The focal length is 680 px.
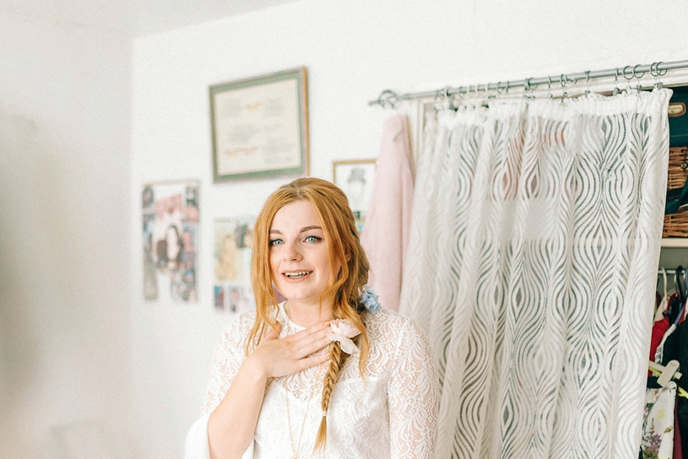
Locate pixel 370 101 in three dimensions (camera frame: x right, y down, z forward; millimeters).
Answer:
(66, -326, 1779)

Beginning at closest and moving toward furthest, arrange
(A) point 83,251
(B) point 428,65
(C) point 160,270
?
(A) point 83,251
(C) point 160,270
(B) point 428,65

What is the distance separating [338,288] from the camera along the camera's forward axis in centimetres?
103

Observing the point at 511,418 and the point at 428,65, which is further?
the point at 428,65

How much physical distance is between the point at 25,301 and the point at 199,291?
4.48ft

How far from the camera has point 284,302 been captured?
1103 mm

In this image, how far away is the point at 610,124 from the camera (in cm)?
143

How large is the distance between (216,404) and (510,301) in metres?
0.71

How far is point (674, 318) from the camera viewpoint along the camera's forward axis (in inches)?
59.5

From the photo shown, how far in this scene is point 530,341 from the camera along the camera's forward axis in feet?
4.73

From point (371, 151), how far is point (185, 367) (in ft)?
3.68

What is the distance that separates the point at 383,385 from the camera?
1010 millimetres

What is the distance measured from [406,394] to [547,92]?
85 centimetres

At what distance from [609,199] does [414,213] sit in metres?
0.42

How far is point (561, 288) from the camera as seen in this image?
1.42 m

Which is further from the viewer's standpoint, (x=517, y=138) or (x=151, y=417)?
(x=517, y=138)

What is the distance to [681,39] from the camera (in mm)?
1414

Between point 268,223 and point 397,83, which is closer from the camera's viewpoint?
point 268,223

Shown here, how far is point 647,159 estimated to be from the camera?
138 centimetres

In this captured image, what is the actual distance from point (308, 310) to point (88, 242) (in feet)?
1.52

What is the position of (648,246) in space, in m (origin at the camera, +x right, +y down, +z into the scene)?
(0.58, 0.03, 1.34)

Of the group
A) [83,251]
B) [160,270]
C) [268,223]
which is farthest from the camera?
[268,223]

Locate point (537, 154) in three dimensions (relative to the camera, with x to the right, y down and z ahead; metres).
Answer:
(0.41, -0.16, 1.48)
